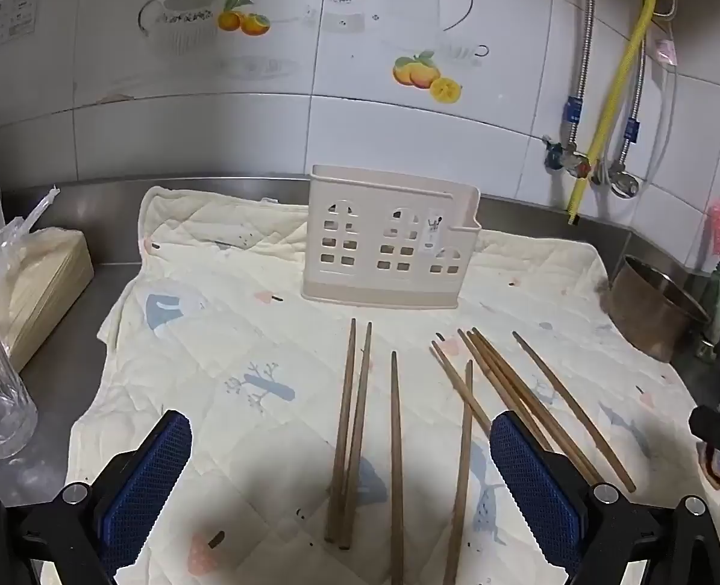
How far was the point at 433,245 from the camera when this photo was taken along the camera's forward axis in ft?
1.300

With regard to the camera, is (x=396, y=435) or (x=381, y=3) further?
(x=381, y=3)

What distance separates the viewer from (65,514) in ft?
0.158

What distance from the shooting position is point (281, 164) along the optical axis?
0.457m

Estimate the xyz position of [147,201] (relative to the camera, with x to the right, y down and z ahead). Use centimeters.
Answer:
(-25.8, -11.5, 39.2)

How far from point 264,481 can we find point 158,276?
0.950ft

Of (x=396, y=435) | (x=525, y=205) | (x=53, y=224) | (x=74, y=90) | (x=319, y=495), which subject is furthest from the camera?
(x=525, y=205)

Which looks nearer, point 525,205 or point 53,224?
point 53,224

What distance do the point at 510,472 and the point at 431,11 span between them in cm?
50.8

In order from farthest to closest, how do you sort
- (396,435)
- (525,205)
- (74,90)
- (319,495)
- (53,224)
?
(525,205), (53,224), (74,90), (396,435), (319,495)

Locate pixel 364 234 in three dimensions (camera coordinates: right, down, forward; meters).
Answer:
(0.005, -0.060, 0.381)

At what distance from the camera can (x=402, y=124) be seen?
0.459 meters

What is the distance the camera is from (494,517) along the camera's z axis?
21.6 cm

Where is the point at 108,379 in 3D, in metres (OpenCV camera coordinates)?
(-0.220, 0.074, 0.266)

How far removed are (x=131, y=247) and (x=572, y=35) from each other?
732 mm

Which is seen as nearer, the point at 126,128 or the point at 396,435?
the point at 396,435

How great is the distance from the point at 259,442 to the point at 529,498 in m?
0.215

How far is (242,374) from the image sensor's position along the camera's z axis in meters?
0.303

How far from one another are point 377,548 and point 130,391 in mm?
227

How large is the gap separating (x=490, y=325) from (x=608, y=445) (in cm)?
20.4

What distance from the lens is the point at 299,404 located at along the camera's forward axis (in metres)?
0.287

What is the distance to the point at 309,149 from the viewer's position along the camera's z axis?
1.493 ft

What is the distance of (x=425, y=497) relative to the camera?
228mm
